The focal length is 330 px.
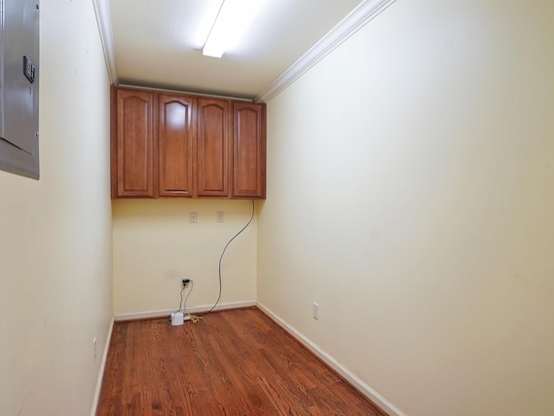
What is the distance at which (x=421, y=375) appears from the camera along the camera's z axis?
5.40ft

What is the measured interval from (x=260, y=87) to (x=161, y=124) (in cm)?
106

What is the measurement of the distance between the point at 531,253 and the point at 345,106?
1.42m

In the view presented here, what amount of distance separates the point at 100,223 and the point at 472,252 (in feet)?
7.23

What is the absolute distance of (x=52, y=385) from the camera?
3.09 ft

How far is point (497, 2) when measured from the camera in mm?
1307

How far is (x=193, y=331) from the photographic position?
121 inches

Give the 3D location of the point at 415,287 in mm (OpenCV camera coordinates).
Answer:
(715, 413, 1690)

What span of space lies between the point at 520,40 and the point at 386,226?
40.4 inches

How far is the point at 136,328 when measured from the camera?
10.3 feet

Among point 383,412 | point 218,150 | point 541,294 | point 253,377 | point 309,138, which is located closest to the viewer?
point 541,294

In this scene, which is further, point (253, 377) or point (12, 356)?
point (253, 377)

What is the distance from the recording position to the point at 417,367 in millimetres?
1670

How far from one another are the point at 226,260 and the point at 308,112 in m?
1.92

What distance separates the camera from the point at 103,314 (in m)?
2.39

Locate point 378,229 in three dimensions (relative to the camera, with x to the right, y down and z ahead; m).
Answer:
(0.60, 0.13, 1.94)

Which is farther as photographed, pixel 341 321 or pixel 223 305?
pixel 223 305

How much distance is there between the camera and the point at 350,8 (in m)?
2.00

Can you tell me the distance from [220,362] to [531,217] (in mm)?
2173

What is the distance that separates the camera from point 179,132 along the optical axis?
3.30m

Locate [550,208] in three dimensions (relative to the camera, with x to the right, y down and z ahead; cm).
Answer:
(96, 0, 115)

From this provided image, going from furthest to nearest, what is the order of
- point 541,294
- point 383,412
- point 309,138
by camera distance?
point 309,138 → point 383,412 → point 541,294

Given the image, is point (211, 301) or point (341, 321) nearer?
point (341, 321)
